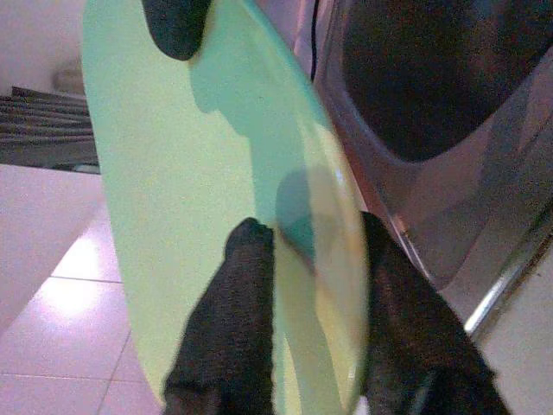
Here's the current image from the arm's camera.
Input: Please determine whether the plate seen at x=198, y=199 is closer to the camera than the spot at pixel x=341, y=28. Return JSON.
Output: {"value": true}
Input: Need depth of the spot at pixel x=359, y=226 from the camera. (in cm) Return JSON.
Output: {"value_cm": 7.4}
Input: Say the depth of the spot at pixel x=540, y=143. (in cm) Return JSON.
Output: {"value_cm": 11.0}
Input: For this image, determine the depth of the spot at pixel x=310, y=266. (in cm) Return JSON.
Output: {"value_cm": 9.0}
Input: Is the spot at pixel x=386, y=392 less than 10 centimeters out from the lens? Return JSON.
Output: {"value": true}
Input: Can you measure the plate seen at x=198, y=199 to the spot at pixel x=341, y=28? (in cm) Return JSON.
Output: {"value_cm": 35.6}
